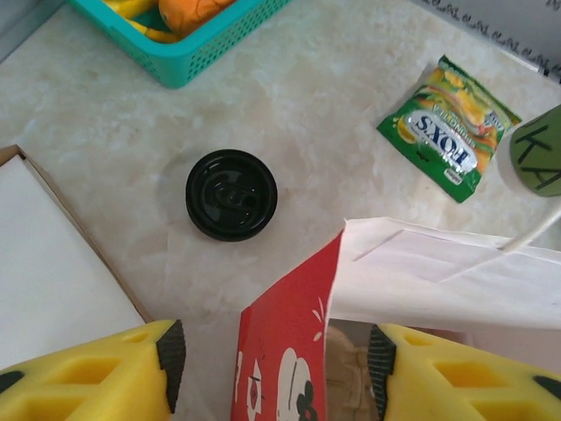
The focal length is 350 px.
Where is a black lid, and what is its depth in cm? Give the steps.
Position in the image: (230, 190)
Edges: (186, 195), (276, 195)
Span in pixels = 276 − 186 = 90 px
True span ≈ 8.8 cm
Distance from the camera = focal length × true span ÷ span in pixels = 350 × 8.8 ÷ 90 = 34.2 cm
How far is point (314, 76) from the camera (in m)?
0.444
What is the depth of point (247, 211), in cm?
35.1
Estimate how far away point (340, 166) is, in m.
0.411
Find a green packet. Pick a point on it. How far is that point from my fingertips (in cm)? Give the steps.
Where the fingertips would meet: at (277, 339), depth ≈ 9.4 cm
Green packet: at (449, 129), depth ≈ 41.7 cm
Ahead = object depth − fingertip depth = 41.7 − 9.4 = 32.3 cm
Right of the fingertips ≈ 21.2 cm
Down from the fingertips ≈ -13.7 cm
Straight-line distance = √(ahead² + right² + down²) = √(32.3² + 21.2² + (-13.7)²) = 41.0 cm
